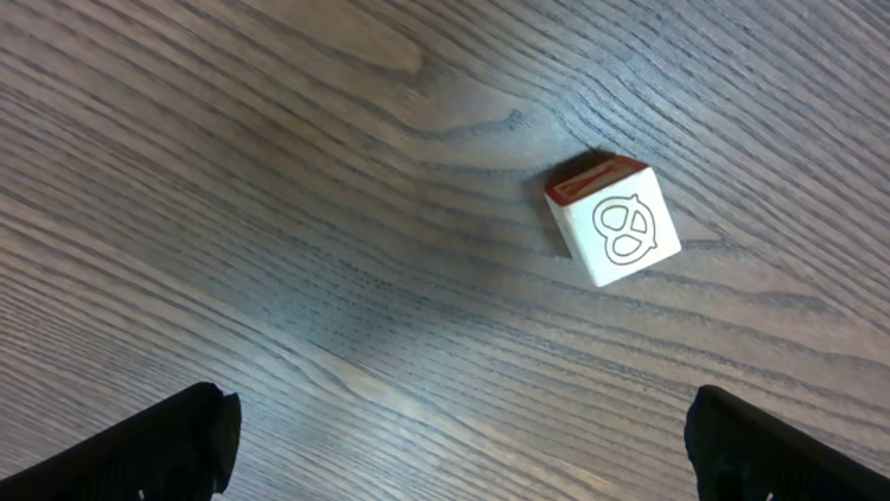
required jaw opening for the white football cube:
32 millimetres
